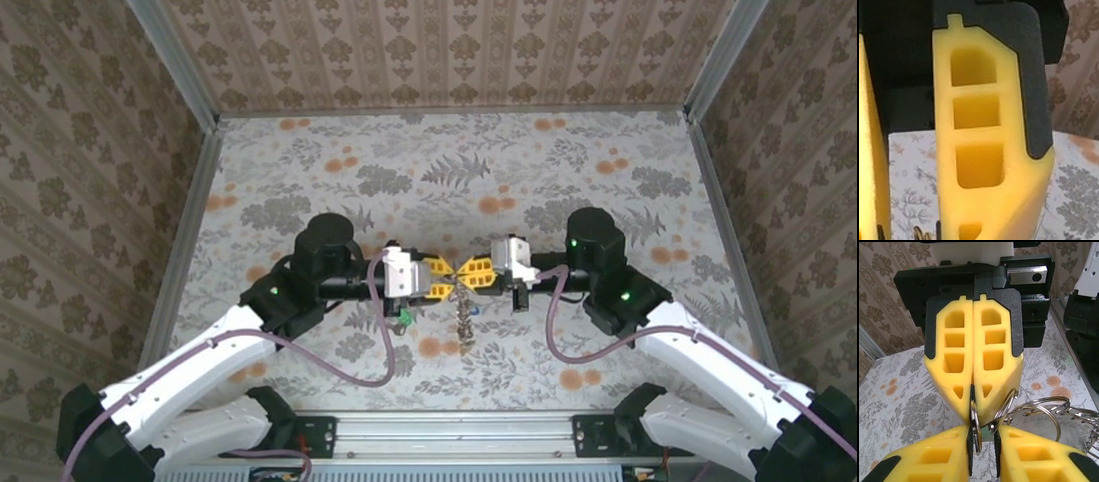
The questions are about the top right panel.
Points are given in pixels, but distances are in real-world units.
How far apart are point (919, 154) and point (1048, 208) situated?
0.17m

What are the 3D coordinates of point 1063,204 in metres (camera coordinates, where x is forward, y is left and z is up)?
(0.601, -0.105, -0.107)

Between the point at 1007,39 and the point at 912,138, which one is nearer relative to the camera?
the point at 1007,39

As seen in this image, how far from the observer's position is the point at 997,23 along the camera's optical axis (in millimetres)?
119

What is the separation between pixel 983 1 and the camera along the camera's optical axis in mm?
122

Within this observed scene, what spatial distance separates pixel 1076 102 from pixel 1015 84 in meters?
0.73

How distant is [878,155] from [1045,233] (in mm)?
453

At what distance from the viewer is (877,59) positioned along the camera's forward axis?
146 millimetres

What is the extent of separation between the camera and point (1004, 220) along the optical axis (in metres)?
0.10

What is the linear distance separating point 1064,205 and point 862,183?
0.52 m

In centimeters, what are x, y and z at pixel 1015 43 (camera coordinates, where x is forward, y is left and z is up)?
(11.7, -0.9, 1.9)

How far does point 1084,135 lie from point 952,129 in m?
0.78

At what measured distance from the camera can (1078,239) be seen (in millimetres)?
554

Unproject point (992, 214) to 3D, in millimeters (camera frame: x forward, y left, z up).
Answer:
(101, -3, -20)

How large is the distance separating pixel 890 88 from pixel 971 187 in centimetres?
5.6

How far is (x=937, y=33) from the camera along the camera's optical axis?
0.12m

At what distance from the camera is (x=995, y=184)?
0.375 feet

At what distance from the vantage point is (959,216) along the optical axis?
0.10 meters

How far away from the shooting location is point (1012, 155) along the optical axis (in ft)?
0.35

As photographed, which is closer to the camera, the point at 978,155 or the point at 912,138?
the point at 978,155
